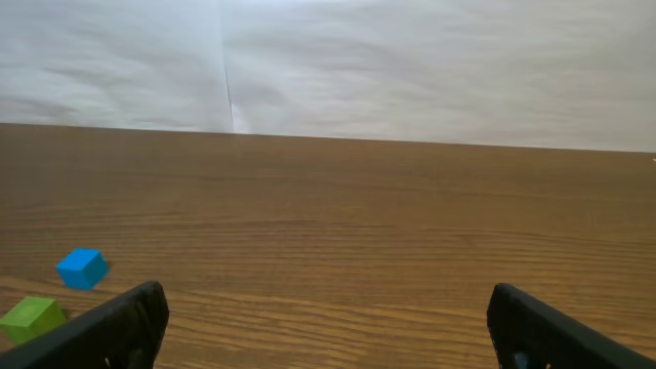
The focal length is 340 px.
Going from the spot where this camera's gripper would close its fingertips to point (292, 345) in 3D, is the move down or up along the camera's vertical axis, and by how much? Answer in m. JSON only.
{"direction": "down", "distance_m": 0.098}

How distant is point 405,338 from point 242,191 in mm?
293

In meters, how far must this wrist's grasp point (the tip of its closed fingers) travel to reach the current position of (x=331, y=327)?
0.207

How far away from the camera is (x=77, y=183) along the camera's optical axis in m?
0.483

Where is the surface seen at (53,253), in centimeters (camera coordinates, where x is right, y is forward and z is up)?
(-29.4, 36.0, -7.1)

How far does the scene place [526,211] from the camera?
1.443ft

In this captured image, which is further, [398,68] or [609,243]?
[398,68]

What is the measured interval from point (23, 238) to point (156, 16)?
0.389 m

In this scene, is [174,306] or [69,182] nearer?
[174,306]

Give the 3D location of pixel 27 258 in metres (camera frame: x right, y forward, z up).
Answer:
(-0.316, 0.351, -0.075)

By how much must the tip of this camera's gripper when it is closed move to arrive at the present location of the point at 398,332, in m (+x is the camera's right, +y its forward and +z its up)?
(0.061, 0.184, -0.092)

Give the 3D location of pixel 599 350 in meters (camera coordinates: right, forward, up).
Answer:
(0.051, 0.063, -0.030)

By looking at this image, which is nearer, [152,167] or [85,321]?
[85,321]

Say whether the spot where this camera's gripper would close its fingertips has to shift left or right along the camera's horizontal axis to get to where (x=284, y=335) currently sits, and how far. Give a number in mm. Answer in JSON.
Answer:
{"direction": "left", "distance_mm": 35}

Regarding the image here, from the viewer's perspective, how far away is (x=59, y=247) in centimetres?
36.8

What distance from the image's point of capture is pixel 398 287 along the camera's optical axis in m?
0.326

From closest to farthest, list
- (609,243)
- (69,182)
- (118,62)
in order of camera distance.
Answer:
(609,243) → (69,182) → (118,62)

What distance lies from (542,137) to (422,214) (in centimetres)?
33.8

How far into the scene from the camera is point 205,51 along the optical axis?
575mm

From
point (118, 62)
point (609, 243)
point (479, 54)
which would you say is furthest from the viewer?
point (118, 62)

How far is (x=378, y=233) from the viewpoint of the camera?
396mm

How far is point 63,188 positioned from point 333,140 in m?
0.426

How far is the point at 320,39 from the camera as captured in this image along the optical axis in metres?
0.547

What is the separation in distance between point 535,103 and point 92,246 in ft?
2.226

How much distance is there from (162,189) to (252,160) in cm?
14.4

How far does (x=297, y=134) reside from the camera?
63.9 cm

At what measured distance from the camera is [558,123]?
58.1cm
